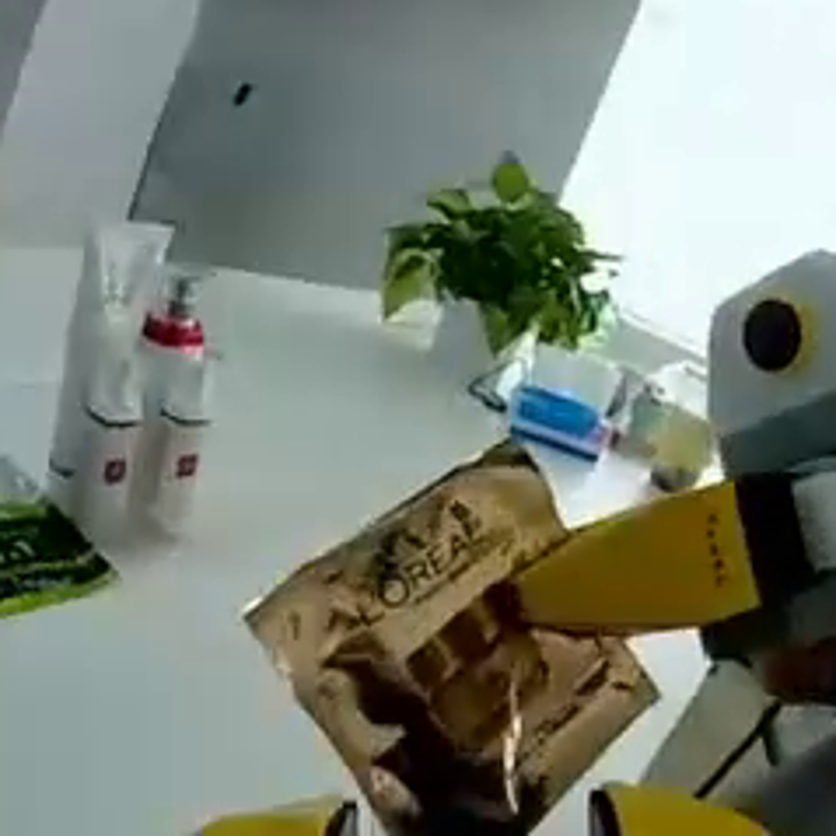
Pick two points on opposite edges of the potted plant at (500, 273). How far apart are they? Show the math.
Physical size ~ 28.3 cm
Edge pixels: (442, 332), (563, 211)
Apparent size = sqrt((563 - 442)**2 + (332 - 211)**2) = 171 px
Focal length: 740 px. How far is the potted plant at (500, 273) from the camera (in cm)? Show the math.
Distance = focal length * physical size / apparent size = 740 * 28.3 / 171 = 122.5 cm
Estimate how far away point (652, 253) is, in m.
2.41
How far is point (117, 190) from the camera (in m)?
2.53
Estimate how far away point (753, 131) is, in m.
2.18
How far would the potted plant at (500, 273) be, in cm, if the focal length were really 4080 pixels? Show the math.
Distance = focal length * physical size / apparent size = 4080 * 28.3 / 171 = 675.2 cm
